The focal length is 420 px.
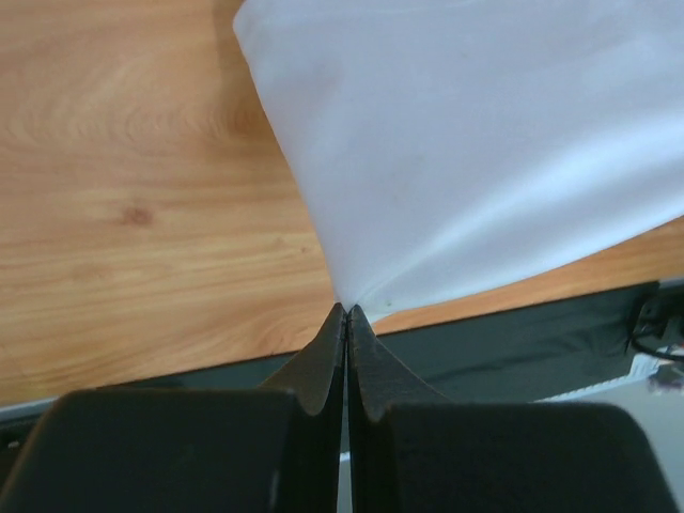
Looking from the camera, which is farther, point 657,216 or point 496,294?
point 496,294

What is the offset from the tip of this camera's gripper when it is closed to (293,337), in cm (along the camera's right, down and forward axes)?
(-3.9, 3.6, 15.4)

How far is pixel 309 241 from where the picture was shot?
0.274m

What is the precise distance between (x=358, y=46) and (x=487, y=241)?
0.339 feet

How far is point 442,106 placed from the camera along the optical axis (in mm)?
178

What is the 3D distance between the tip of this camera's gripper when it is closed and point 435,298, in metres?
0.034

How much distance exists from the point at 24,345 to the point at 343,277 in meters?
0.225

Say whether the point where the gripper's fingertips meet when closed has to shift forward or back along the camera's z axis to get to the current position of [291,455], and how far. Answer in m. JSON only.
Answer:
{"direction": "back", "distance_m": 0.113}

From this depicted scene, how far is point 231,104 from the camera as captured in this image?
0.226 metres

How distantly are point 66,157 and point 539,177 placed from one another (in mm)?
227

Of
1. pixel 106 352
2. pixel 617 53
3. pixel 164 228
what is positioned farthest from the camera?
pixel 106 352

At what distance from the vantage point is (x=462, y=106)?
17.8cm

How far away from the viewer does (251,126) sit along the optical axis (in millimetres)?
234

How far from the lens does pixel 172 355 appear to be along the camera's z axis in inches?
11.07

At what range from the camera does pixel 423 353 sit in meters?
0.344

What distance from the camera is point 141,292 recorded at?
256 mm

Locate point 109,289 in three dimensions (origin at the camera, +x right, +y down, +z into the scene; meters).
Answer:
(-0.144, 0.018, 0.249)

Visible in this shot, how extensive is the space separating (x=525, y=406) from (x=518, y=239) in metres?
0.136

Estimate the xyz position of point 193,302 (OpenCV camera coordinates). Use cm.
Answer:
(-10.0, 2.8, 26.9)

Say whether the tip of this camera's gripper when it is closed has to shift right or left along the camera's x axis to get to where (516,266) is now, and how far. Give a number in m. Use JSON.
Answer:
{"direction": "right", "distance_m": 0.065}

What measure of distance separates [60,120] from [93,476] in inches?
9.18

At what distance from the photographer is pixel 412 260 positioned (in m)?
0.146

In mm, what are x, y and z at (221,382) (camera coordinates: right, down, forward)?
(-92, 88, 300)

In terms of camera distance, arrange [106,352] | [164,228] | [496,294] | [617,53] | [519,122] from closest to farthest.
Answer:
1. [519,122]
2. [617,53]
3. [164,228]
4. [106,352]
5. [496,294]

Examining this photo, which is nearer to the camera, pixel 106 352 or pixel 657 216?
pixel 657 216

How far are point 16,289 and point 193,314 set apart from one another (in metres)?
0.097

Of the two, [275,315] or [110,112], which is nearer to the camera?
[110,112]
